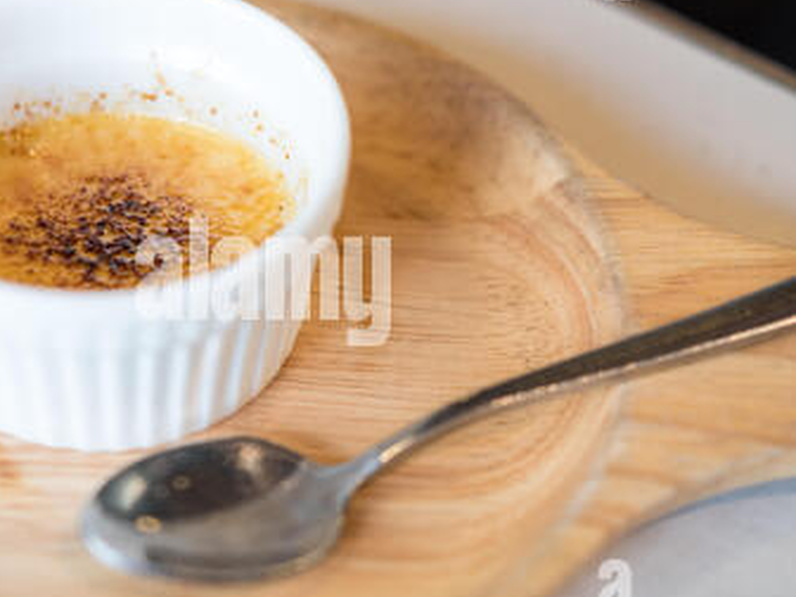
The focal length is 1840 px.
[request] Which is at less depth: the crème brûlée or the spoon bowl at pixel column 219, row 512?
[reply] The spoon bowl is nearer the lens.
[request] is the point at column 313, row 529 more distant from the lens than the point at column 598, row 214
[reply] no
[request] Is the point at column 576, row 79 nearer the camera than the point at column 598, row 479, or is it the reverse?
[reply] The point at column 598, row 479 is closer to the camera.
